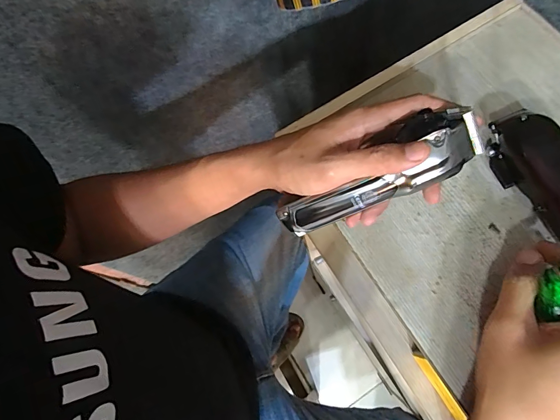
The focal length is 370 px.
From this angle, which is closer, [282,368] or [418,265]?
[418,265]

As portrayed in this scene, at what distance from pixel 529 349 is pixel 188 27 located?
507mm

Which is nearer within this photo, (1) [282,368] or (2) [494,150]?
(2) [494,150]

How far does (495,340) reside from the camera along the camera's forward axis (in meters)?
0.230

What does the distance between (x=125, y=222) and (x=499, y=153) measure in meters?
0.382

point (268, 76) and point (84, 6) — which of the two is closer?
point (84, 6)

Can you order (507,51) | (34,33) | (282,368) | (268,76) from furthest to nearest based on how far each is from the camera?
1. (282,368)
2. (268,76)
3. (34,33)
4. (507,51)

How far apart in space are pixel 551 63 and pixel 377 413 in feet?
1.930

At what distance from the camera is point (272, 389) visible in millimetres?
574

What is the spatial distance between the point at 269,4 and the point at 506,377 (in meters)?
0.531

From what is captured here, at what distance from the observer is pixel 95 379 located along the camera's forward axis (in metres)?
0.248

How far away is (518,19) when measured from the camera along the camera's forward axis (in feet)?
1.199

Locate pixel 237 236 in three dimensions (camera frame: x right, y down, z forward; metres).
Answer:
(-0.076, 0.049, 0.687)

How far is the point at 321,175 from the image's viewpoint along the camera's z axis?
269mm

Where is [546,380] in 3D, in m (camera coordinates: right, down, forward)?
(0.157, 0.100, 0.204)

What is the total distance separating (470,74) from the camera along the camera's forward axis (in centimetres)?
35.4

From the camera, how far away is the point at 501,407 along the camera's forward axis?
213mm

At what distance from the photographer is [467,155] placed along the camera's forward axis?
0.269 meters

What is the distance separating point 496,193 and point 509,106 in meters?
0.094

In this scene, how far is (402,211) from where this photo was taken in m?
0.323

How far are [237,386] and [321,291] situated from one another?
713 millimetres

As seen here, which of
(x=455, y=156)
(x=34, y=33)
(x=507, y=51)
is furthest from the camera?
(x=34, y=33)

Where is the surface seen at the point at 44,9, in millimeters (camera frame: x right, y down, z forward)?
(-238, -204, 394)
